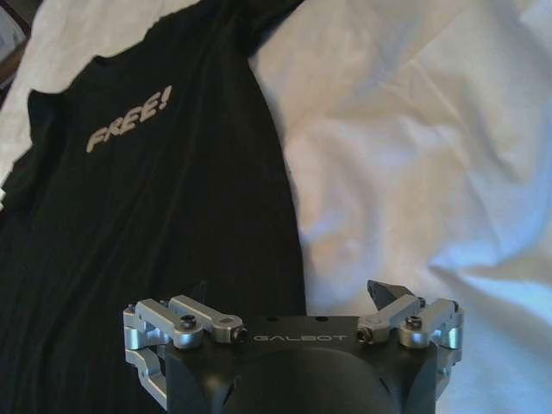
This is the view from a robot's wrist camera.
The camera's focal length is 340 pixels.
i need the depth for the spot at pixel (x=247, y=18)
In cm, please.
45.3 cm.

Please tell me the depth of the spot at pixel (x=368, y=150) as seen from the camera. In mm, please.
272 mm.

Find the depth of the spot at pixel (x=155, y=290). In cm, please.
32.3 cm.

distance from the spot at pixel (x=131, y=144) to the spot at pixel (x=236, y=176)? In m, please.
0.218 m.

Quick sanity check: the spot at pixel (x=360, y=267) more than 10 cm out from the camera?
Yes.

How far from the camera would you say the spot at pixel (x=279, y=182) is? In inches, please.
11.9 in.

